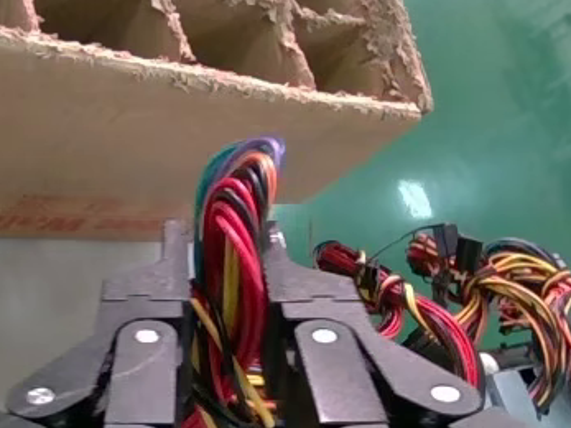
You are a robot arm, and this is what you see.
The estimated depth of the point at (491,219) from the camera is 2702 millimeters.
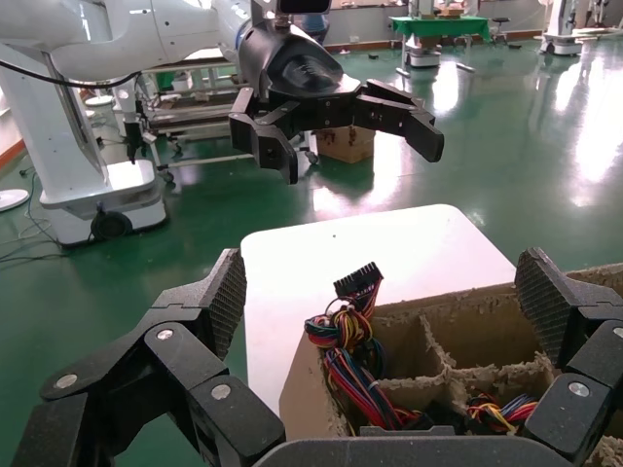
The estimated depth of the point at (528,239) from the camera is 2095 millimeters.
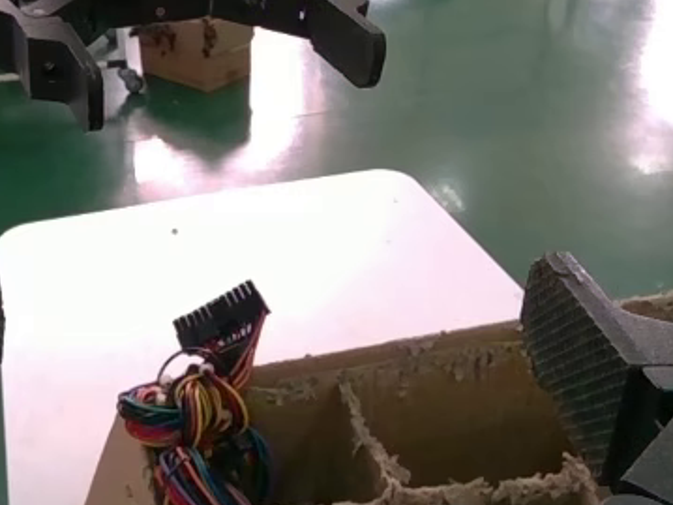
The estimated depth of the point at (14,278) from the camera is 904 millimeters.
